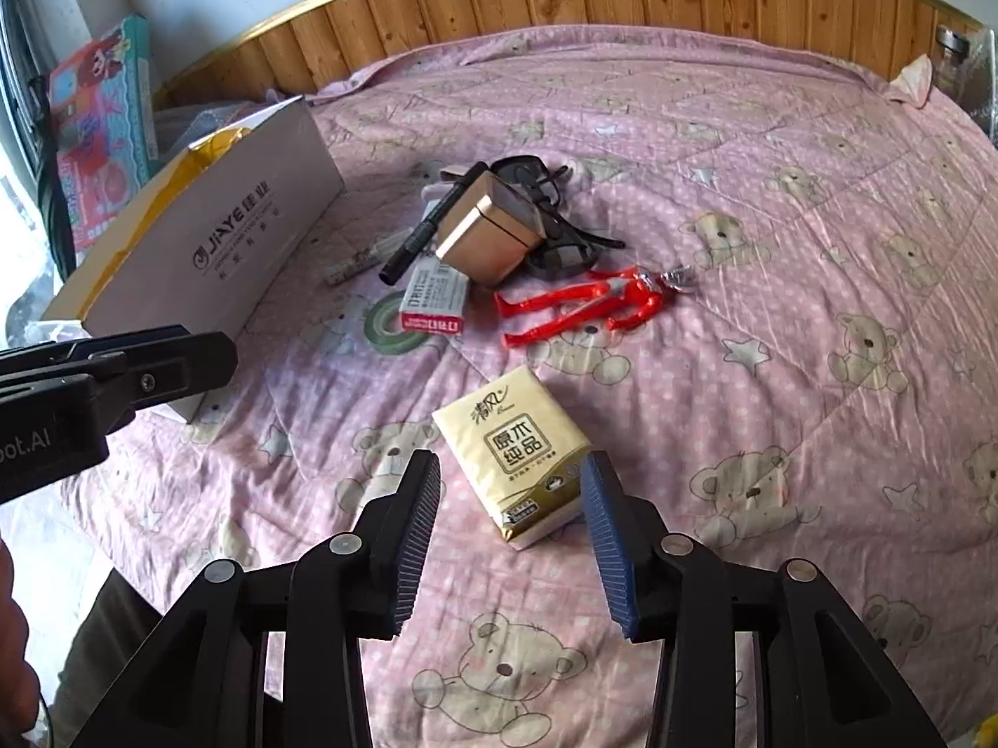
1. Determine the 3D coordinates of the tan packet in the camera frame, defined as x right, y down, z forward, and express them in cm.
[0.6, 3.9, 16.8]
